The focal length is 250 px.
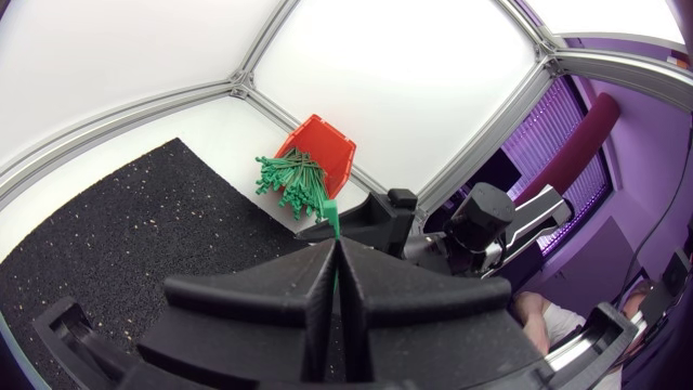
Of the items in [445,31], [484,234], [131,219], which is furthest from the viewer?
[445,31]

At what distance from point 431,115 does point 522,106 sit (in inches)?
12.23

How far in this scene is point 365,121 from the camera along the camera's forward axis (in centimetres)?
73.1

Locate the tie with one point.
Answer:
[337,226]

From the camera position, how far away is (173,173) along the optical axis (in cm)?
35.3

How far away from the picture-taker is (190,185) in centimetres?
36.2

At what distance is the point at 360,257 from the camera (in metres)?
0.07

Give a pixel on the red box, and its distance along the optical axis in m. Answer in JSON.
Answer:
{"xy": [326, 146], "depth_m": 0.648}

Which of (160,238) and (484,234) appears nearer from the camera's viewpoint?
(484,234)

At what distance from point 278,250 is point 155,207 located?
215 mm

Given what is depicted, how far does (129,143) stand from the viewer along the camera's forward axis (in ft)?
1.08

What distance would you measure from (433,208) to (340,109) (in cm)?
44.2

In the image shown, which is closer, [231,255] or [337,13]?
[231,255]

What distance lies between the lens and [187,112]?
1.657ft

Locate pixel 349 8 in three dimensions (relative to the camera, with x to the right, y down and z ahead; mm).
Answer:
(37, -487, 589)

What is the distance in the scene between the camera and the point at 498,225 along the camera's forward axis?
20.1cm

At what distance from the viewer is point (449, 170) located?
2.319 feet

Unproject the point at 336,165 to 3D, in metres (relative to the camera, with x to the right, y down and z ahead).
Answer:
(0.000, -0.031, 0.660)

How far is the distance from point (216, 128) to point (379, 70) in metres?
0.47
